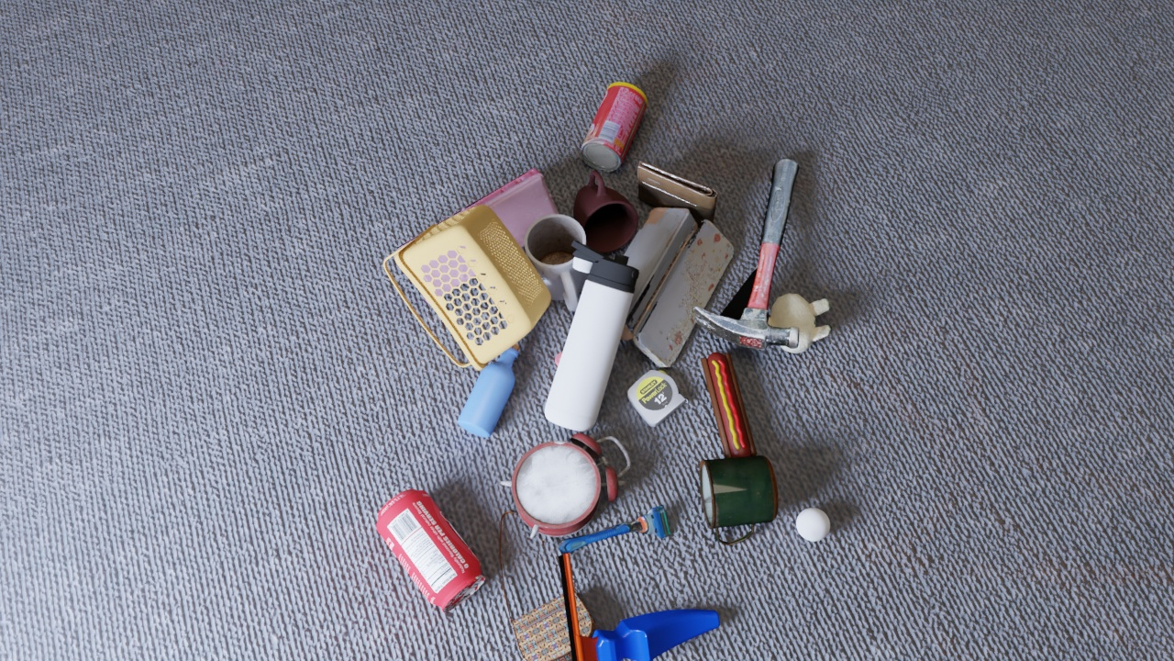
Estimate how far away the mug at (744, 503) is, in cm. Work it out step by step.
Edge pixels: (737, 456), (736, 542)
Actual span across the view ≈ 10.6 cm
Apparent span = sqrt((737 - 736)^2 + (542 - 456)^2) = 86 px
Focal length ≈ 840 px
Distance from the camera = focal length * actual span / apparent span = 840 * 10.6 / 86 = 103.5 cm
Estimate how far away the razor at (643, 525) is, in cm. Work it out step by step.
Edge pixels: (561, 553), (668, 518)
Actual span across the view ≈ 14.0 cm
Apparent span = sqrt((668 - 561)^2 + (553 - 518)^2) = 113 px
Distance from the camera = focal length * actual span / apparent span = 840 * 14.0 / 113 = 104.1 cm
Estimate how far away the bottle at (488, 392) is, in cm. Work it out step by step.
Edge pixels: (512, 347), (471, 433)
Actual span across the view ≈ 12.7 cm
Apparent span = sqrt((512 - 471)^2 + (433 - 347)^2) = 95 px
Distance from the camera = focal length * actual span / apparent span = 840 * 12.7 / 95 = 112.3 cm
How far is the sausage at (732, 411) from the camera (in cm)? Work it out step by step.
Edge pixels: (714, 352), (740, 456)
Actual span across the view ≈ 14.0 cm
Apparent span = sqrt((740 - 714)^2 + (456 - 352)^2) = 107 px
Distance from the camera = focal length * actual span / apparent span = 840 * 14.0 / 107 = 109.9 cm
